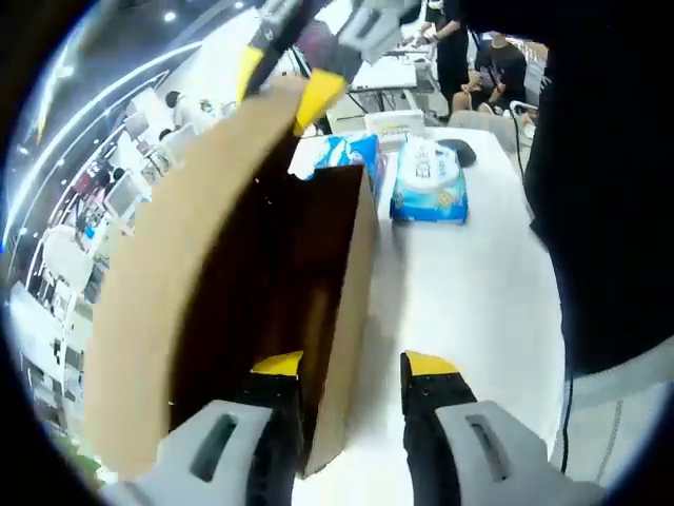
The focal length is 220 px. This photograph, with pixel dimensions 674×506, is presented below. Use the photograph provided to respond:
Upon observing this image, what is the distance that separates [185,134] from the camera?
5.389ft

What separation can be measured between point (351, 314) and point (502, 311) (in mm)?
166

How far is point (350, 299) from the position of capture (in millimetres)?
176

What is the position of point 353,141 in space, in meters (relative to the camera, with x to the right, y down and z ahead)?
(0.005, -0.187, 0.329)

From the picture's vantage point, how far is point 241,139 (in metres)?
0.096

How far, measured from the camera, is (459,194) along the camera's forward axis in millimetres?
237

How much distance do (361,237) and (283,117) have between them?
0.433 feet

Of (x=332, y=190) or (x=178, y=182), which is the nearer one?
(x=178, y=182)

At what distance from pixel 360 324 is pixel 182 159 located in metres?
0.197

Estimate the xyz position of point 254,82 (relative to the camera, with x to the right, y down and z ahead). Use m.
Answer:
(-0.067, -0.122, 0.110)

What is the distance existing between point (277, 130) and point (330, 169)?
134 mm

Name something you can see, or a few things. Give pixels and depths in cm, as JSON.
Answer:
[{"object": "blue soft tissue pack", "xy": [430, 181], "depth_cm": 24.3}, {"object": "brown cardboard shoe box", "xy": [315, 275], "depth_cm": 26.2}, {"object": "white table", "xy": [464, 307], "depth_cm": 21.1}]

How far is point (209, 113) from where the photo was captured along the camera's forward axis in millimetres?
2623

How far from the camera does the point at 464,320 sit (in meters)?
0.203

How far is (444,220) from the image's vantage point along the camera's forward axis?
265 mm

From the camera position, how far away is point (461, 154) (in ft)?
1.043

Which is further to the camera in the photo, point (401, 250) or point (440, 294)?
point (401, 250)
